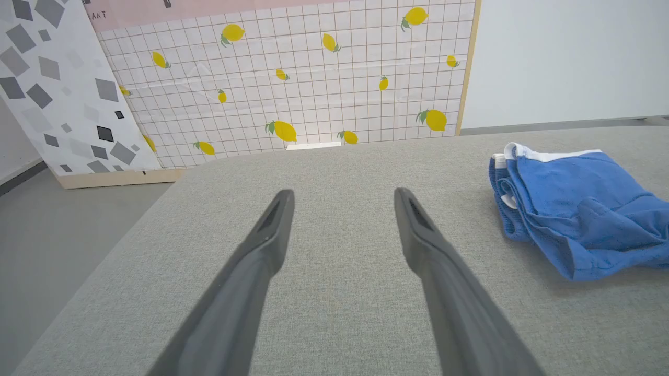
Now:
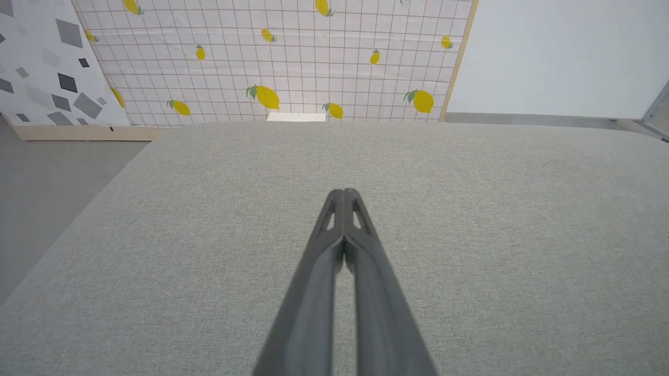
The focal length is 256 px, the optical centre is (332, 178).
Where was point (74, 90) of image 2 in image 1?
[111, 139]
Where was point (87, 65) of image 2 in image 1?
[122, 116]
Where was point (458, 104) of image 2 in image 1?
[471, 121]
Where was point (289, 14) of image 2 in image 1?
[300, 54]
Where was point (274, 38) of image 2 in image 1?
[287, 77]
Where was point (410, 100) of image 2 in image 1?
[422, 120]
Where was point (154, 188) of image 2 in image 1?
[181, 218]
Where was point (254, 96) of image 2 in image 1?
[272, 131]
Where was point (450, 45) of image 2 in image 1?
[456, 63]
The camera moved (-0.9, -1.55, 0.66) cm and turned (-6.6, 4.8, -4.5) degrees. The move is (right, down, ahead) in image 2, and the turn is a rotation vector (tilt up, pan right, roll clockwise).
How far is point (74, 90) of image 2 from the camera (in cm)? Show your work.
Same point in image 1: (111, 139)
Lens distortion: too large to triangulate
Depth: about 92.6 cm
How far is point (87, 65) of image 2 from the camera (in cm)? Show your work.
Same point in image 1: (122, 116)
Lens distortion: too large to triangulate
Depth: about 86.8 cm
